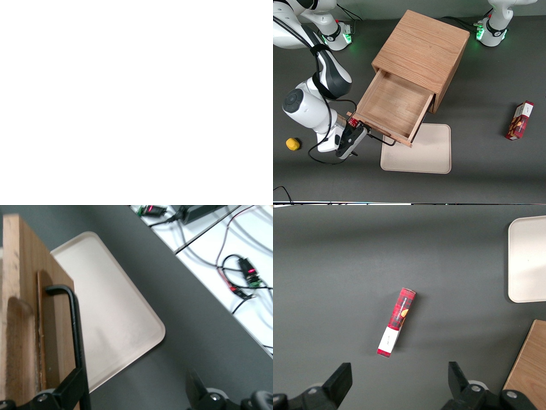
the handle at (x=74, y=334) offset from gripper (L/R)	55 mm left.
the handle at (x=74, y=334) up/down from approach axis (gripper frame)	31 mm up.
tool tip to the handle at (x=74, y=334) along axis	12 mm.
